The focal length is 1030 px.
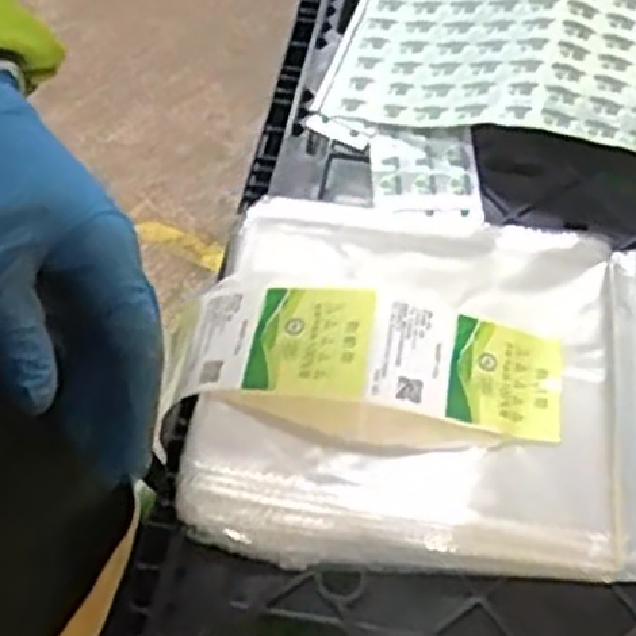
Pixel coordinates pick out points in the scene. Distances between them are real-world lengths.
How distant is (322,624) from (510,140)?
12.21 inches

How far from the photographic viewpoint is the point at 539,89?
24.21 inches

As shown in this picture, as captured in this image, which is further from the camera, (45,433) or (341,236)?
(341,236)

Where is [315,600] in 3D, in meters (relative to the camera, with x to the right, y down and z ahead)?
(0.000, 0.128, 0.477)

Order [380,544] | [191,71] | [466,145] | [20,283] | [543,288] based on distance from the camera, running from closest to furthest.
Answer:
1. [20,283]
2. [380,544]
3. [543,288]
4. [466,145]
5. [191,71]

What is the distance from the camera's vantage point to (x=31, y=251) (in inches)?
14.98

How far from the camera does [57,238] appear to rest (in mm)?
387

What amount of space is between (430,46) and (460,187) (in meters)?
0.115

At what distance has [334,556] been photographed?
480mm

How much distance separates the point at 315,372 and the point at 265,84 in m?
1.343

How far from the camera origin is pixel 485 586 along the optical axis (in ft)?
1.552

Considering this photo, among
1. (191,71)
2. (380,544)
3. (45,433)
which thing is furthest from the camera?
(191,71)

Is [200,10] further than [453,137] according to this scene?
Yes

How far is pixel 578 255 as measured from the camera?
0.560 m

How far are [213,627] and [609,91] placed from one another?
38.2 cm

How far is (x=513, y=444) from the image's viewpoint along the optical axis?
19.68 inches

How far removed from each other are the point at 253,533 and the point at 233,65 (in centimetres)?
145.0

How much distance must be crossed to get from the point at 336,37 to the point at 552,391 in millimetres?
295

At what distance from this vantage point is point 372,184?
61.2cm

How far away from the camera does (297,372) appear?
1.673 feet

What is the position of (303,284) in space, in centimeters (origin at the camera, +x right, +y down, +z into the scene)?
(-0.7, -1.8, 54.8)

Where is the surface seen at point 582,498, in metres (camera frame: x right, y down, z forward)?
(0.125, 0.085, 0.485)
